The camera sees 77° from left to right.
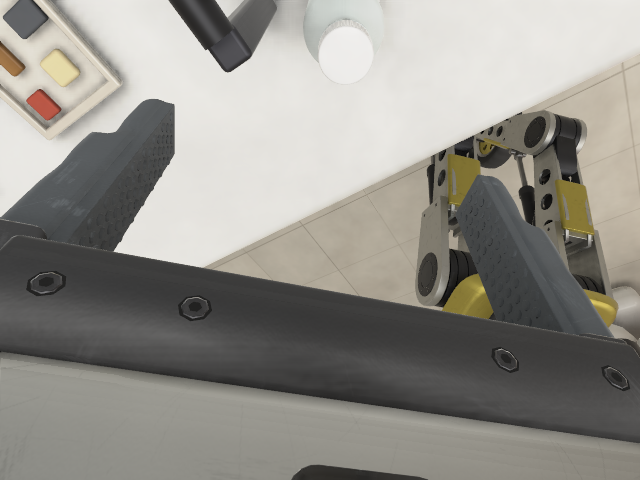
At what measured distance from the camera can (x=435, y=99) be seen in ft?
1.44

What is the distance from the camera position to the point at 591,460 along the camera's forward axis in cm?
5.5

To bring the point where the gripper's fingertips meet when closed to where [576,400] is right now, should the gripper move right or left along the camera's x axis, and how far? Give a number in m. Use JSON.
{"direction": "right", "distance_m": 0.038}

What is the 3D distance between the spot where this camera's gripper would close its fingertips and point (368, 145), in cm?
33.9

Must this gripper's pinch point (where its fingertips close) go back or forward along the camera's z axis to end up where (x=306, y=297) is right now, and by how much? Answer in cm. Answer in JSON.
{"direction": "back", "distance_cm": 8.4}

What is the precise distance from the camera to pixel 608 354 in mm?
73

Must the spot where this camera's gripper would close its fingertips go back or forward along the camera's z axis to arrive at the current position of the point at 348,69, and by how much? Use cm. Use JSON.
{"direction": "forward", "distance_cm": 9.7}

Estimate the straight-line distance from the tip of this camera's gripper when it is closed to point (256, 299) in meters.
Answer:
0.10

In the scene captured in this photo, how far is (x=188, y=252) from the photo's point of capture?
590mm

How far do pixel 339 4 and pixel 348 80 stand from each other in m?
0.06

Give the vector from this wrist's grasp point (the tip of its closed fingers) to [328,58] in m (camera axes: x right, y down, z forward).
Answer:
(0.002, -0.081, 0.093)

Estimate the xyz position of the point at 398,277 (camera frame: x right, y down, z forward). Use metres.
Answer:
(0.363, 0.173, 1.858)

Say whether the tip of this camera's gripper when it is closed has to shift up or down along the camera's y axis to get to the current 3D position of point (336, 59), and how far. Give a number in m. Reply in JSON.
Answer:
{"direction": "up", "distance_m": 0.081}

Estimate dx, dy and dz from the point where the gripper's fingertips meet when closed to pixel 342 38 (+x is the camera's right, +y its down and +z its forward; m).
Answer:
(0.010, -0.090, 0.086)

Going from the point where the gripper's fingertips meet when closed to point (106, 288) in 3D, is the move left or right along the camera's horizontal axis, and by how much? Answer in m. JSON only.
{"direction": "left", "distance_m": 0.034}

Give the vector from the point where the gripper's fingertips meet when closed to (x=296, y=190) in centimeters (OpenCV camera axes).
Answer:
(-3.3, -3.5, 36.7)

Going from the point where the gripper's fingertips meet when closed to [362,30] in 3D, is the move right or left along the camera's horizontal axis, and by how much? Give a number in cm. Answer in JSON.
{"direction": "right", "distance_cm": 2.2}

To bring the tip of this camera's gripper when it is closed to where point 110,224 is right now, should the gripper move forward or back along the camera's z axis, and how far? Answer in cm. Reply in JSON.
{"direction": "back", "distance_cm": 5.0}

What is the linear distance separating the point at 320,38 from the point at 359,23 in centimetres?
2.5
